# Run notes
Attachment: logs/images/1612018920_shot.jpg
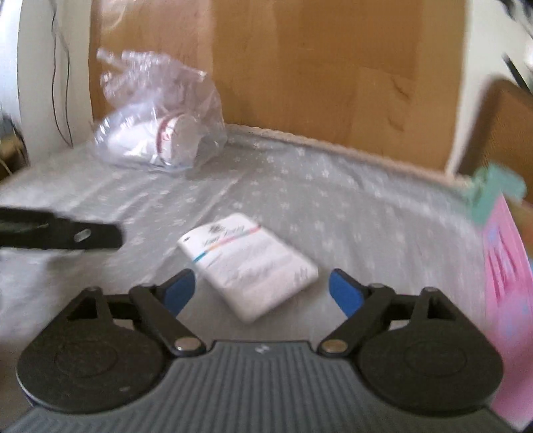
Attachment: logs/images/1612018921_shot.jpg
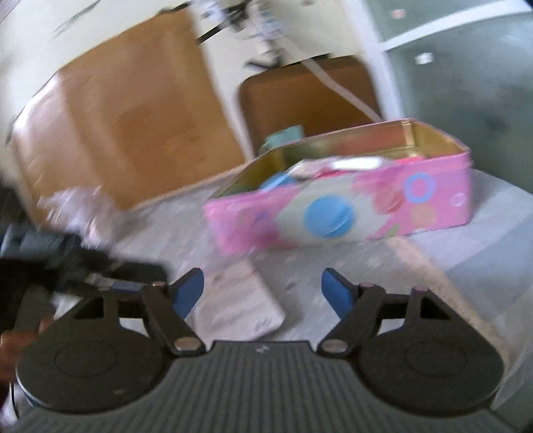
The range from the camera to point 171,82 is 528 mm.
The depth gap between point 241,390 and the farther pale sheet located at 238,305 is 168 mm.
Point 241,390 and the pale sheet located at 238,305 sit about 175 mm from each other.
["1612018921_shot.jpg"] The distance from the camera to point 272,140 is 559 mm.
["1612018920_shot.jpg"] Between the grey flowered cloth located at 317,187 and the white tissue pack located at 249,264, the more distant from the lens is the grey flowered cloth.
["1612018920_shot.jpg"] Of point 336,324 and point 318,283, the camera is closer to point 336,324.
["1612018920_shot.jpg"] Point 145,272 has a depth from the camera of 180 mm.
